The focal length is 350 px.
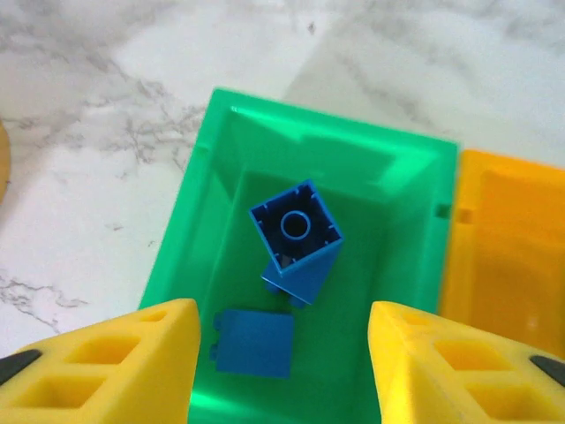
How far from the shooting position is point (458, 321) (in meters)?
0.140

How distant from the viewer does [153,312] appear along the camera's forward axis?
8.3 cm

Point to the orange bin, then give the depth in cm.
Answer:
[508,256], 22.3 cm

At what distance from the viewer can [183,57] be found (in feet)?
0.854

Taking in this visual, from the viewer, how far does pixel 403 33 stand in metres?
0.268

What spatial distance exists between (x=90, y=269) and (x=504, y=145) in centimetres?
29.7

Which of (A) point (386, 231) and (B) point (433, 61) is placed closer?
(A) point (386, 231)

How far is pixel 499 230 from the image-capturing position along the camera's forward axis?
22.4cm

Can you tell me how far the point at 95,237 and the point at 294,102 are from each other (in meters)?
0.165

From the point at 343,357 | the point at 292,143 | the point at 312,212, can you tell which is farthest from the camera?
the point at 343,357

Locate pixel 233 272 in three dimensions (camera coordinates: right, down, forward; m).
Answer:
(-0.030, 0.039, 0.220)

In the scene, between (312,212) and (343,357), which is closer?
(312,212)

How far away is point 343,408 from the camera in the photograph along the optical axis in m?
0.201

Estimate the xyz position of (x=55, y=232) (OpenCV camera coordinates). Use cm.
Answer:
(-15.0, 1.5, 22.7)

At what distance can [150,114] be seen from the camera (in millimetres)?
249

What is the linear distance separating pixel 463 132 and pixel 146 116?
0.229 metres

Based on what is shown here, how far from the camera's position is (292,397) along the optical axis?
0.664ft

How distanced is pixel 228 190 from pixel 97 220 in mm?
95
